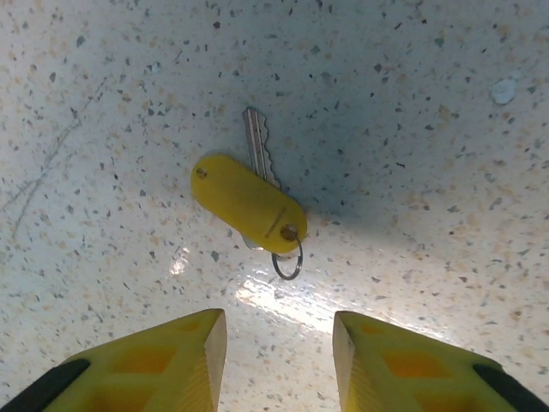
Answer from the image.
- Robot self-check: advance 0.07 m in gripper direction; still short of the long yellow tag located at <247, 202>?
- no
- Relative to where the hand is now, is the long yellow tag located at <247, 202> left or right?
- Left, no doubt.
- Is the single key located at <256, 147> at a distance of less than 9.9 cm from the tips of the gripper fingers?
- yes
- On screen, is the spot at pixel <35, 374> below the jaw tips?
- Yes.
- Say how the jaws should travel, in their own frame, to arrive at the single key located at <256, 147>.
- You'd move 0.009 m left, 0.036 m up and 0.051 m forward.
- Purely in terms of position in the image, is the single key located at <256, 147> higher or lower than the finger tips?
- The single key located at <256, 147> is higher in the image.
